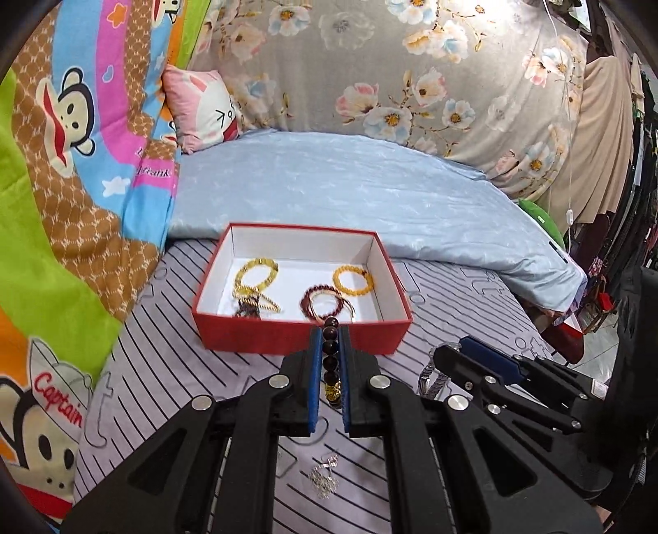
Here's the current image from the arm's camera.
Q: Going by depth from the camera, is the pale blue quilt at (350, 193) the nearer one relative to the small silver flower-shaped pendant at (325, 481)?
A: no
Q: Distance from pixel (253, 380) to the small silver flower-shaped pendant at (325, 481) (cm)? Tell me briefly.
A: Between the small silver flower-shaped pendant at (325, 481) and pixel (253, 380), the distance is 12.9 centimeters.
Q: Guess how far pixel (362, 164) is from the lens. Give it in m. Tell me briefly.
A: In this image, the depth of pixel (362, 164) is roughly 0.807 meters.
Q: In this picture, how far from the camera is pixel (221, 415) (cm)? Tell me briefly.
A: The camera is separated from pixel (221, 415) by 6.6 centimeters.
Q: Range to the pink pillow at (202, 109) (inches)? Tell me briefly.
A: The camera sees the pink pillow at (202, 109) at a depth of 26.4 inches.
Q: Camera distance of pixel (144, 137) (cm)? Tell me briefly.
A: Along the camera's viewing axis, pixel (144, 137) is 43.6 centimeters out.
